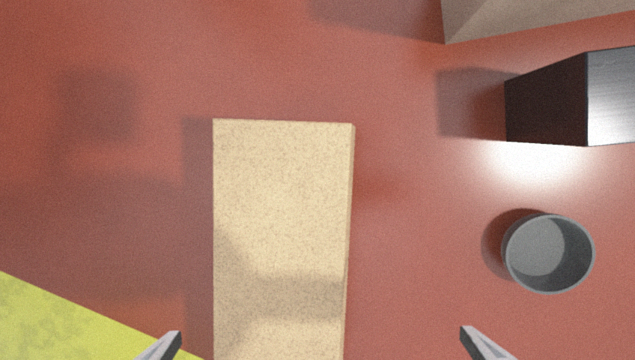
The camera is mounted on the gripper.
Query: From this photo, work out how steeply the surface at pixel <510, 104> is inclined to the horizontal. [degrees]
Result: 90
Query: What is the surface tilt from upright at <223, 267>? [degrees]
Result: 90
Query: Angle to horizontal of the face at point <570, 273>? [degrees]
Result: 78
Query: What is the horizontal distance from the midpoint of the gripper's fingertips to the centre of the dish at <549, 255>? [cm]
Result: 13.2
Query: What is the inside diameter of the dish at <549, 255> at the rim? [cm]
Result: 4.9
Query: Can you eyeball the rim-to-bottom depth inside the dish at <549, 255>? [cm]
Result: 1.6
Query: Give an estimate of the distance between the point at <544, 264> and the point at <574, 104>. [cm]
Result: 12.8
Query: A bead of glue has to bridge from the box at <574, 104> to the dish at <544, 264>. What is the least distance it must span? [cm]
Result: 4.6
